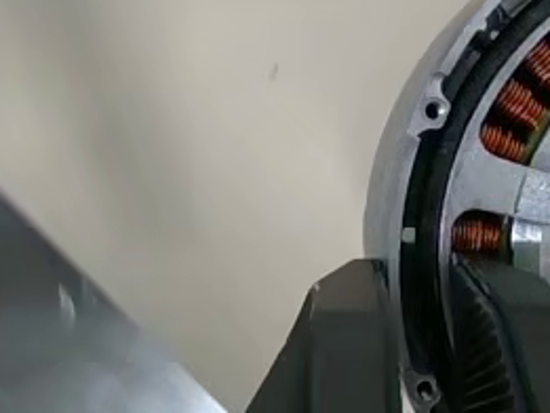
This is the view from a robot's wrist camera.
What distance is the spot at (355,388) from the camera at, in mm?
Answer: Roughly 68 millimeters.
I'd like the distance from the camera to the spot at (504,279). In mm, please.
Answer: Roughly 82 millimeters from the viewpoint.
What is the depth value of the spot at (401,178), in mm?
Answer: Close to 94 millimeters.
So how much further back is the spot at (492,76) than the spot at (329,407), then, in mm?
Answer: by 25 millimeters
